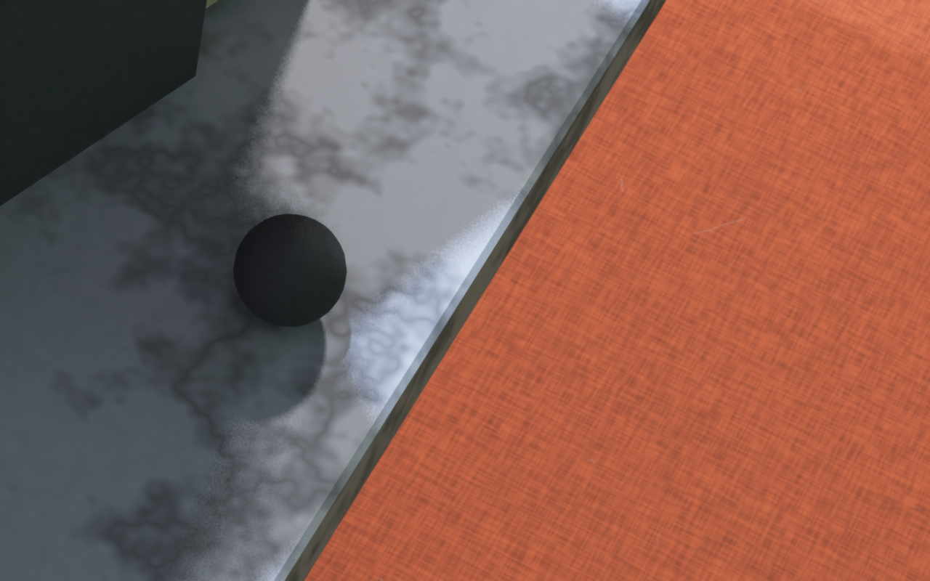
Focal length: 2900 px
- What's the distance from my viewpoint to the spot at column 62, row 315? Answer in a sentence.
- In this image, the depth of the spot at column 62, row 315 is roughly 80.1cm.
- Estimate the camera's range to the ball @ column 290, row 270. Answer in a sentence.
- The estimated depth of the ball @ column 290, row 270 from the camera is 78.9cm.
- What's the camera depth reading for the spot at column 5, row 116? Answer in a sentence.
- From the viewpoint of this photo, the spot at column 5, row 116 is 78.9cm away.
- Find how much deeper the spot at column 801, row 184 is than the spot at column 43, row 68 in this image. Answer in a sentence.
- Measured from the camera, the spot at column 801, row 184 sits behind the spot at column 43, row 68 by 96.0cm.
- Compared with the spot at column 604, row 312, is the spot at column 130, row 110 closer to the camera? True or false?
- true
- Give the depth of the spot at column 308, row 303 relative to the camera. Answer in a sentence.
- The depth at the spot at column 308, row 303 is 79.3cm.
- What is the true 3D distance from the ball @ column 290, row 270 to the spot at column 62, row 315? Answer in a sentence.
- Between the ball @ column 290, row 270 and the spot at column 62, row 315, the distance is 6.6cm.
